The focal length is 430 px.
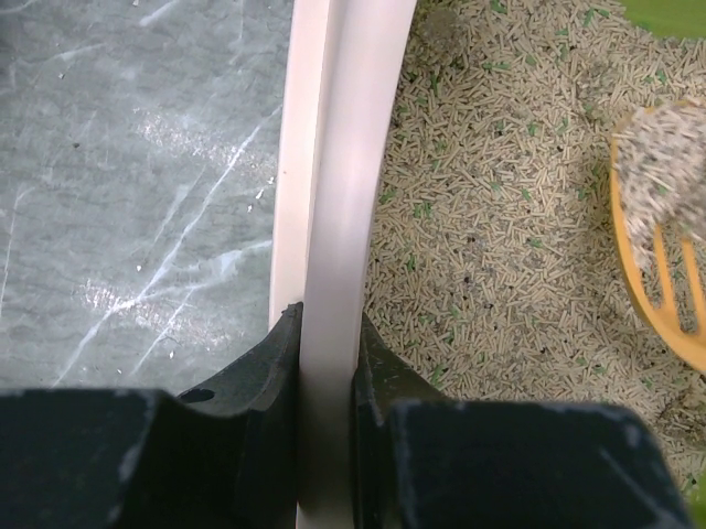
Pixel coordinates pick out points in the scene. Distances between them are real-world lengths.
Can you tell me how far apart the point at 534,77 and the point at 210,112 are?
17.3 cm

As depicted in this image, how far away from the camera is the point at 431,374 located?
228mm

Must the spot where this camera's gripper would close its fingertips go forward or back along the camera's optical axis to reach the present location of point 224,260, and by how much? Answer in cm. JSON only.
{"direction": "forward", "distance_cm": 8.4}

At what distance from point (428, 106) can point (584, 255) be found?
11.8 cm

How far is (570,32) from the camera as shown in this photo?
227 millimetres

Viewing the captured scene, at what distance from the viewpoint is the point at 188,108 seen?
0.23m

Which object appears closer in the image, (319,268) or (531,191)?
(319,268)

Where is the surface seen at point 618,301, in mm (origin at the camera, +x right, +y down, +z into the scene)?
(149, 19, 238)

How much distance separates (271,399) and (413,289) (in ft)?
0.52

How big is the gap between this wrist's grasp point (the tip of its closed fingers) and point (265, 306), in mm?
96

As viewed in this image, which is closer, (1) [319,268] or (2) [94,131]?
(1) [319,268]

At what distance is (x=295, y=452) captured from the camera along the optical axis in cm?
9.5

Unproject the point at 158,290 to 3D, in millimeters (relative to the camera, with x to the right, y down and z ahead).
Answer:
(-104, 12, 231)

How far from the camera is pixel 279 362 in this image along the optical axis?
94 millimetres

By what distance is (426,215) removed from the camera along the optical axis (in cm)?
22.7

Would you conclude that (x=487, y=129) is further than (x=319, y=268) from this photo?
Yes

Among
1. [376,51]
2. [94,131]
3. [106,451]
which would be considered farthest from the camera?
[94,131]

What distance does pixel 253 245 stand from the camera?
23.4 centimetres

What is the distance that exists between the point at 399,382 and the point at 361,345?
2.3cm

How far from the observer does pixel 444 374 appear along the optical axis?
0.749 ft

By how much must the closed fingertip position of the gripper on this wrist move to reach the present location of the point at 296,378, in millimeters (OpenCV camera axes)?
(-6, 6, -56)

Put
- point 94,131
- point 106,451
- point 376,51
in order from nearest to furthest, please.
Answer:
1. point 106,451
2. point 376,51
3. point 94,131

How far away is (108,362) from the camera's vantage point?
232 mm

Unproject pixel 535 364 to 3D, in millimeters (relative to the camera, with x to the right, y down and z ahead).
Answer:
(100, 53, 234)

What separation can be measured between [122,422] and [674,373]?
300 mm

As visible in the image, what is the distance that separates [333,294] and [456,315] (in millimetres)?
153

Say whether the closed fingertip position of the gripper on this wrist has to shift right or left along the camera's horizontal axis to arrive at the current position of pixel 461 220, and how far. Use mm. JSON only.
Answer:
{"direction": "right", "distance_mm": 64}
